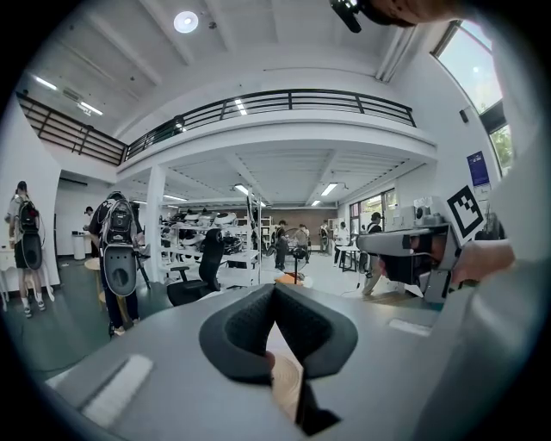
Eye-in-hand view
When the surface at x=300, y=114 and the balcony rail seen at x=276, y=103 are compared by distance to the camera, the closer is the surface at x=300, y=114.
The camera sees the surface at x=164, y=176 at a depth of 2.11 m.
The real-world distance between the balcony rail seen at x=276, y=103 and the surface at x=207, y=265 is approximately 2.76 m.
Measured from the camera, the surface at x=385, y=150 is 1.52 m away.
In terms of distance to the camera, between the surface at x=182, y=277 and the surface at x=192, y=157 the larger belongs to the surface at x=192, y=157.
